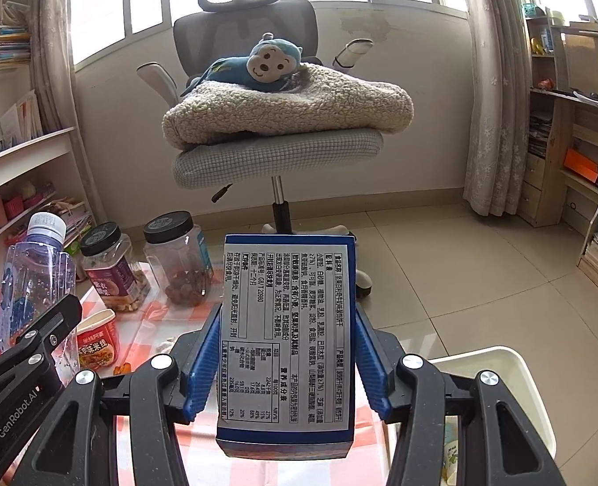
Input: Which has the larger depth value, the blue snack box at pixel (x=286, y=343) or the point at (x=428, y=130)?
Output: The point at (x=428, y=130) is further.
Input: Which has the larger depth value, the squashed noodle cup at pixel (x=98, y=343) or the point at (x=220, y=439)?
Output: The squashed noodle cup at pixel (x=98, y=343) is further.
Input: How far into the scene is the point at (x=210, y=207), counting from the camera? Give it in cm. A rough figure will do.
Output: That's 132 cm.
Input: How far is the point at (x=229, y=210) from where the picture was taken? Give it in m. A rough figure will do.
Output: Around 1.34 m.
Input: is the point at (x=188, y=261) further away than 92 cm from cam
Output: No
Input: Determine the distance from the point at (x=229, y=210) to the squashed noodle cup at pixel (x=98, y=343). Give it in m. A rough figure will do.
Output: approx 1.07 m
